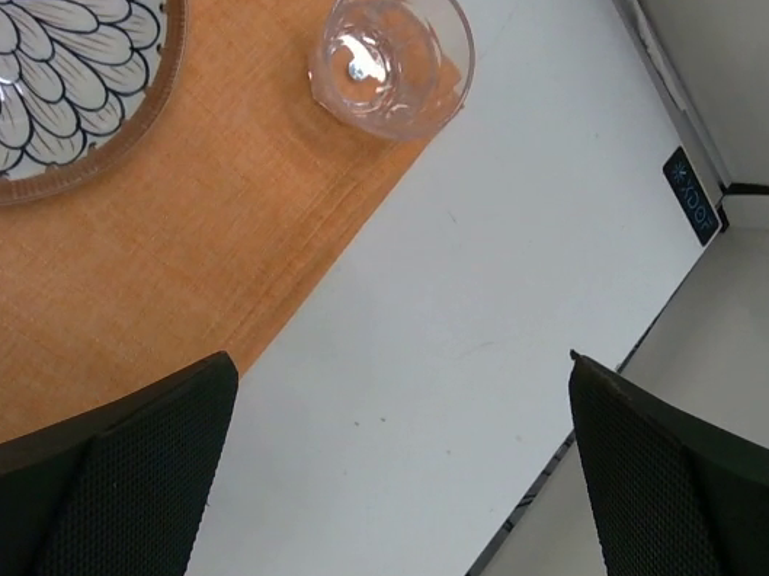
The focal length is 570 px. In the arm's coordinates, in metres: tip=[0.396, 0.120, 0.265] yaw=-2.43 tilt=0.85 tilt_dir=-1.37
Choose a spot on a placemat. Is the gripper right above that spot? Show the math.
Placemat: at (183, 255)
Where the gripper would land: (230, 271)
Offset right in the picture: about -0.026 m
Offset up in the picture: about 0.011 m
Picture right, in the arm's axes = (cos(yaw), sin(yaw)) = (cos(-2.43), sin(-2.43)) = (-0.757, -0.653)
Picture up, in the arm's axes = (-sin(yaw), cos(yaw)) = (0.653, -0.757)
Move = offset right * picture right + offset up * picture up = -0.026 * (-0.757, -0.653) + 0.011 * (0.653, -0.757) = (0.027, 0.009) m
Goal = tip + move = (0.396, 0.120) + (0.027, 0.009) = (0.423, 0.129) m
Distance to move = sqrt(0.027^2 + 0.009^2) = 0.028 m
Lined up (within 0.02 m)? 0.028 >= 0.02, so no
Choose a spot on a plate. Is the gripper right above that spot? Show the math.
Plate: at (73, 29)
Where the gripper would land: (230, 271)
Offset right in the picture: about -0.073 m
Offset up in the picture: about 0.131 m
Picture right, in the arm's axes = (cos(yaw), sin(yaw)) = (cos(-2.43), sin(-2.43)) = (-0.757, -0.653)
Picture up, in the arm's axes = (-sin(yaw), cos(yaw)) = (0.653, -0.757)
Move = offset right * picture right + offset up * picture up = -0.073 * (-0.757, -0.653) + 0.131 * (0.653, -0.757) = (0.141, -0.051) m
Goal = tip + move = (0.396, 0.120) + (0.141, -0.051) = (0.537, 0.069) m
Distance to move = sqrt(0.141^2 + (-0.051)^2) = 0.150 m
Lined up (within 0.02 m)? 0.150 >= 0.02, so no
